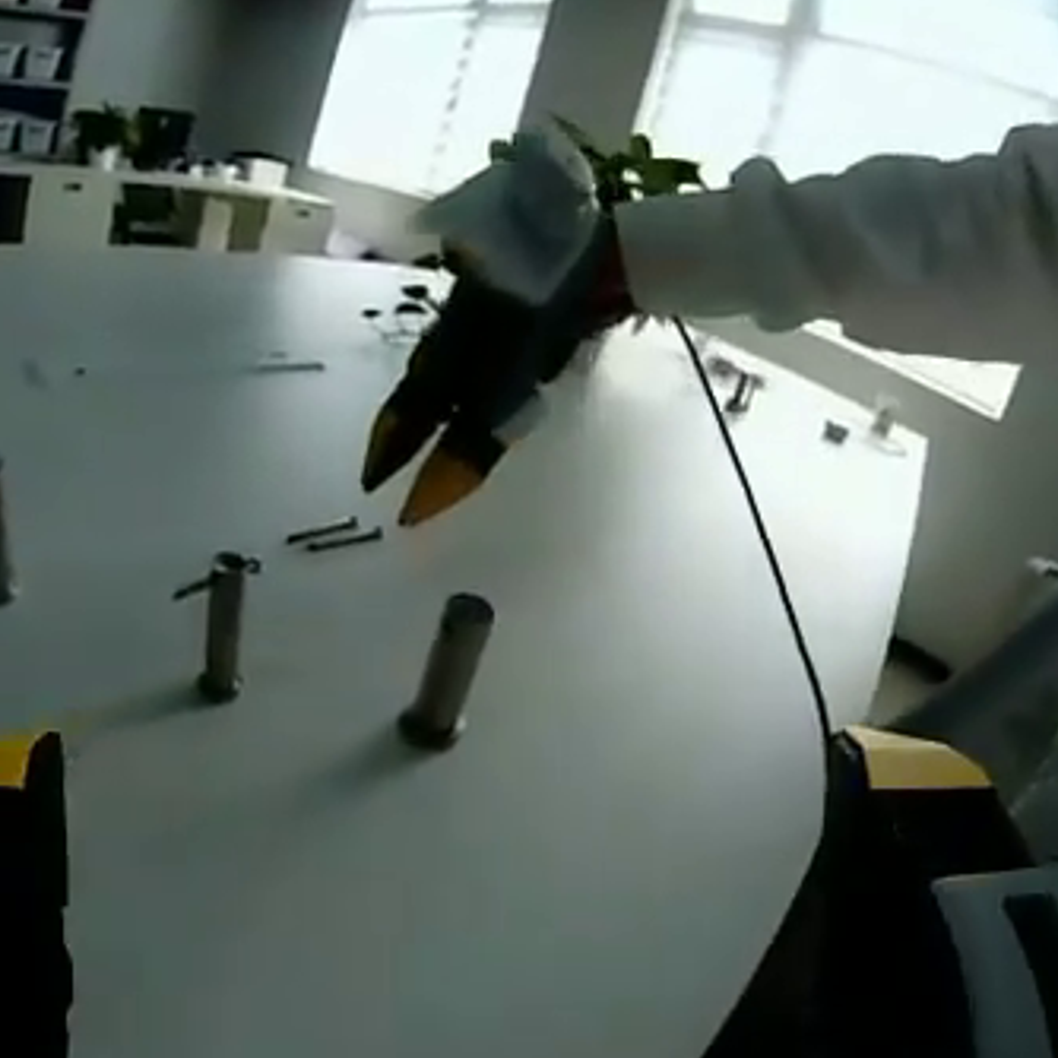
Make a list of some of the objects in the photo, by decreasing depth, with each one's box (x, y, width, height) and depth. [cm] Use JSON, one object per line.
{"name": "green potted plant", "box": [70, 105, 66, 63], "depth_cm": 280.8}
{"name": "green potted plant", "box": [491, 114, 212, 95], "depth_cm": 90.3}
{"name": "grey metal cylinder", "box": [399, 592, 95, 159], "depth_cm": 25.4}
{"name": "grey metal cylinder", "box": [196, 551, 61, 152], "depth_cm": 24.6}

